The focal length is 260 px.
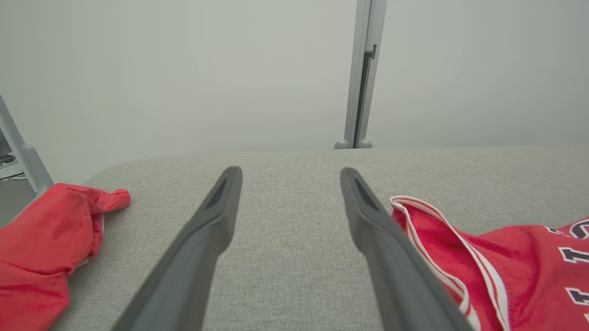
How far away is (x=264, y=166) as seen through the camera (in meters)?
0.413

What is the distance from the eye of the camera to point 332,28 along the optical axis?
60.7 cm

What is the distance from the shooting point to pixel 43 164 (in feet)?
2.757

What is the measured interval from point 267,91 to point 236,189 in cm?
63.8

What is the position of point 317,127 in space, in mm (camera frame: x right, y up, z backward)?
(66, 111, -748)

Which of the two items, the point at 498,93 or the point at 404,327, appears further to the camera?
the point at 498,93

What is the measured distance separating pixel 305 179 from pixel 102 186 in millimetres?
314

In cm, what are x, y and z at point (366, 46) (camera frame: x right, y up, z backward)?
(18.0, 30.0, -63.6)

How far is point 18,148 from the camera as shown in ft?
2.596

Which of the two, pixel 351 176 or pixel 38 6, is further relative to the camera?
pixel 38 6

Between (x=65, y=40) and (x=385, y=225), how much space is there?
888 millimetres

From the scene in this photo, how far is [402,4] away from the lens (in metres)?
0.580

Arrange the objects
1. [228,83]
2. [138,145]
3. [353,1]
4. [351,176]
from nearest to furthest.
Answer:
[351,176], [353,1], [228,83], [138,145]

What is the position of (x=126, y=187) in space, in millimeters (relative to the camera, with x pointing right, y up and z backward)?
(-248, -33, -383)

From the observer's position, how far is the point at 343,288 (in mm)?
226

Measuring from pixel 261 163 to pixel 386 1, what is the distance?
0.486 metres

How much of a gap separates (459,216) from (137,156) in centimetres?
85.9

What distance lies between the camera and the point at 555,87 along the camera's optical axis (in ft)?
2.190

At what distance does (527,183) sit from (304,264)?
13.07 inches

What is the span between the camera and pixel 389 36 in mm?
618

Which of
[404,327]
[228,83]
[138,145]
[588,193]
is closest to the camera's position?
[404,327]

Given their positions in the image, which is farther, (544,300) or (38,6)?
(38,6)

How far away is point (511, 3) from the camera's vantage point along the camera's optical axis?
0.567 m
